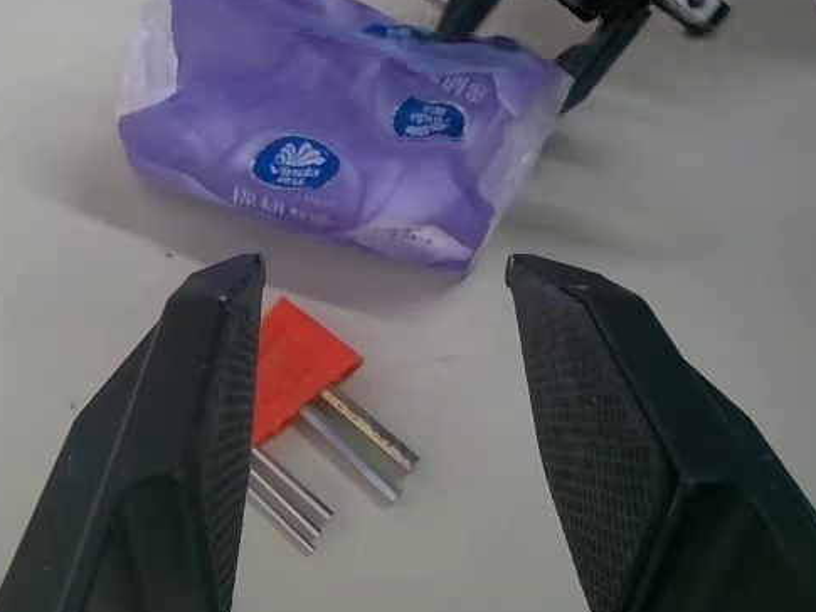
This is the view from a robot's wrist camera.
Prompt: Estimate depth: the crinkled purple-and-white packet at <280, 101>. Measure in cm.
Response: 20.7 centimetres

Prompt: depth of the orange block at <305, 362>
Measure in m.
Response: 0.181 metres

